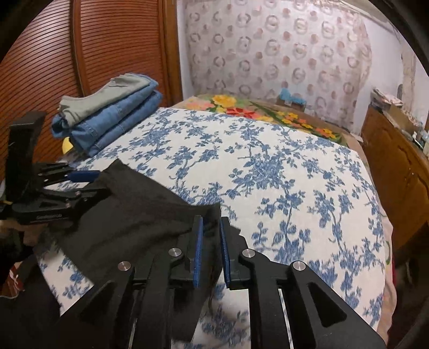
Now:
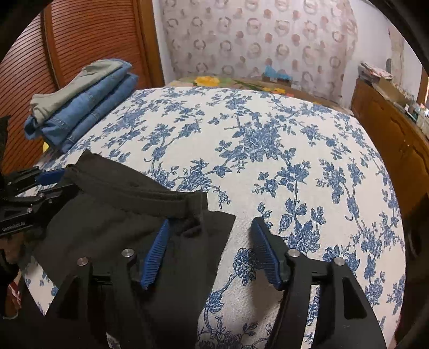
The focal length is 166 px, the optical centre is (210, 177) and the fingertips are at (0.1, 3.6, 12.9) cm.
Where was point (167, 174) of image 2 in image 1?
[189, 192]
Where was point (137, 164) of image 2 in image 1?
[163, 179]
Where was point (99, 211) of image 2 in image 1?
[130, 214]
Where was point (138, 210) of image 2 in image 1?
[166, 216]
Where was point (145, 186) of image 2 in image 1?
[171, 199]
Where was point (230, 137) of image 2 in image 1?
[242, 166]
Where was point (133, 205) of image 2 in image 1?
[162, 211]
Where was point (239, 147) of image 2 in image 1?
[249, 175]
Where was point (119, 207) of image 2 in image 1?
[149, 212]
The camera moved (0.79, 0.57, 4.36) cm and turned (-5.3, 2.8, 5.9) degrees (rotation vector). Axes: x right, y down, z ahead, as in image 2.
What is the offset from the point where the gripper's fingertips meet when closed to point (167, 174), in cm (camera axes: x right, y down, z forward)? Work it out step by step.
Match in image 1: (189, 192)
Lens distortion: small
Corrected for the turn = (189, 192) rotated by (5.3, -2.8, -5.9) degrees = (182, 179)
Parallax in x = 182 − 167 = 15 px
Pixels from centre = 182 − 210 = -28 px
Depth = (focal length × move right − pixels from centre × move ahead) ÷ parallax = (166 × 0.79 − (-28) × 4.36) ÷ 15 = (131.14 − (-122.08)) ÷ 15 = 253.22 ÷ 15 = 16.9 cm
Right of the camera = (x − centre x) × depth ÷ focal length = (167 − 210) × 16.9 ÷ 166 = -4.4 cm
Down from the camera = (y − centre y) × depth ÷ focal length = (174 − 177) × 16.9 ÷ 166 = -0.3 cm
Offset = (right, down, depth) − fingertips = (-4.4, -0.3, 16.9) − (0.1, 3.6, 12.9) = (-4.5, -3.9, 4.0) cm
If I closed now, would that point be between the fingertips? no
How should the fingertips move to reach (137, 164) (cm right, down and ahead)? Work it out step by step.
Match in image 1: (163, 179)
Lens distortion: too large to triangulate
Estimated depth ≈ 17.9 cm
Right of the camera ≈ -8.4 cm
Down from the camera ≈ -1.6 cm
Offset = (right, down, depth) − fingertips = (-8.4, -1.6, 17.9) − (0.1, 3.6, 12.9) = (-8.5, -5.2, 5.0) cm
If I closed now, would that point be between the fingertips? no
